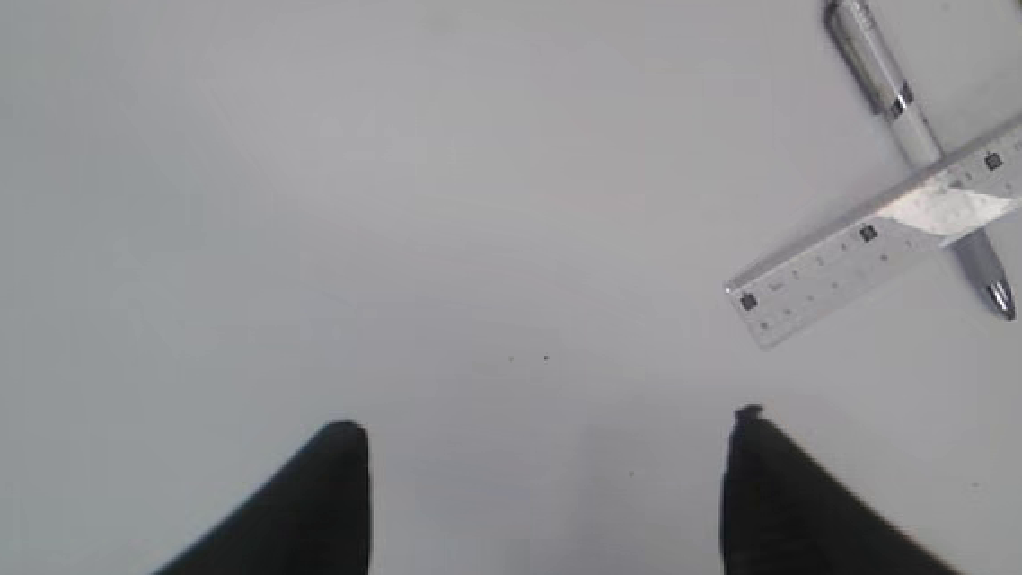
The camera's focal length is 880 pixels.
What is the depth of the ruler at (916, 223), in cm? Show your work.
Real size ≈ 2.7 cm
Edges: (896, 188), (932, 252)
Size in pixels = √((932 − 896)² + (252 − 188)²) = 73 px
Depth = focal length × real size / size in pixels = 880 × 2.7 / 73 = 32.5 cm
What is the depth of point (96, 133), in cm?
32.4
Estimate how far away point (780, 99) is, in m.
0.327
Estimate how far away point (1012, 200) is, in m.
0.324
